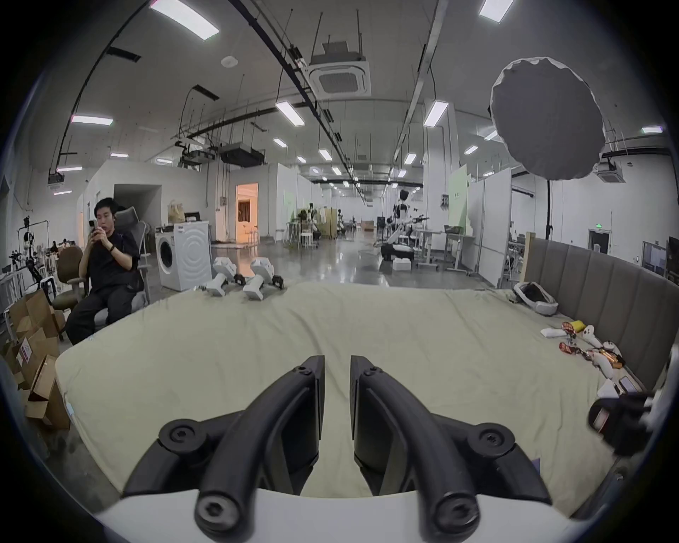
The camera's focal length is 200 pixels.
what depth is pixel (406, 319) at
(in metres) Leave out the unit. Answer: 0.695
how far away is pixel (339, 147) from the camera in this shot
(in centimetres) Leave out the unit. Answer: 700.1
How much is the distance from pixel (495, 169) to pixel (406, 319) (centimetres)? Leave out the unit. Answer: 800.5
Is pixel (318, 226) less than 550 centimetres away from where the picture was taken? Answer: No.
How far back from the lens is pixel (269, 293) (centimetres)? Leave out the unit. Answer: 91.7
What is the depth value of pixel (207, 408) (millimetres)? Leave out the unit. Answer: 271
